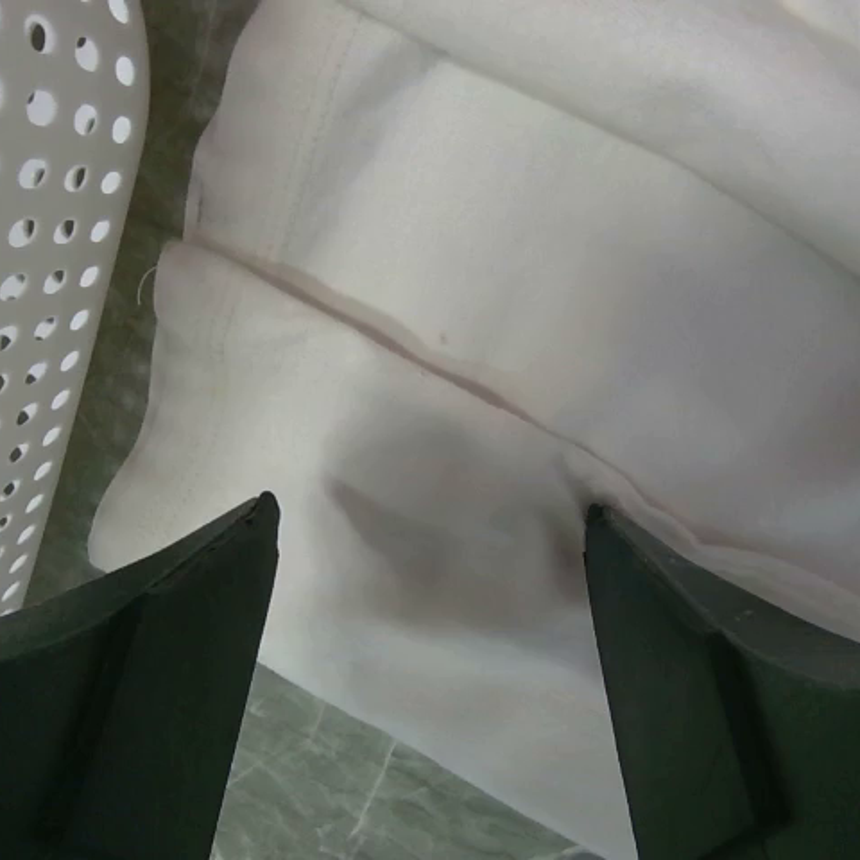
If the white basket at x=17, y=97 gets towed away from the middle of the image, which side goes last, right or left? Answer in JSON.

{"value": "right"}

A card covers exactly one half of the image, left or right. Which half must it be if the part of the white basket at x=17, y=97 is hidden? Answer in JSON.

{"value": "left"}

